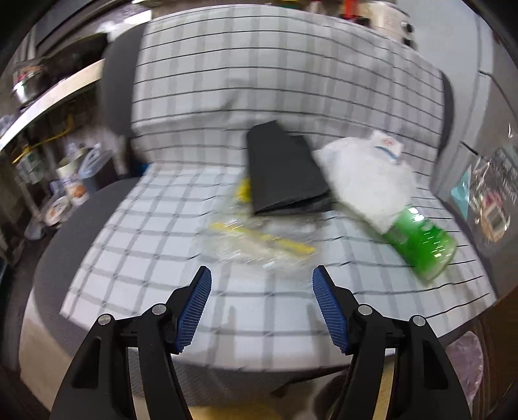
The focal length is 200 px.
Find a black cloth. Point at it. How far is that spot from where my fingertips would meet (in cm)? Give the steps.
Where the fingertips would meet: at (260, 272), depth ~ 13.1 cm
Black cloth: at (288, 183), depth ~ 23.9 cm
Forward = object depth - fingertip depth = 23.9 - 13.1 = 10.8 cm
Right of the fingertips ~ 3.4 cm
Down from the fingertips ~ -8.0 cm
Distance = sqrt(forward**2 + right**2 + down**2) = sqrt(10.8**2 + 3.4**2 + (-8.0)**2) = 13.9 cm
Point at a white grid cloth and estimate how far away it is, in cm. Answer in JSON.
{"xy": [218, 72], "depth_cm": 25.9}
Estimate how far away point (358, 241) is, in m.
0.239
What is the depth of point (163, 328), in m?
0.064
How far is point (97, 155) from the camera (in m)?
0.646
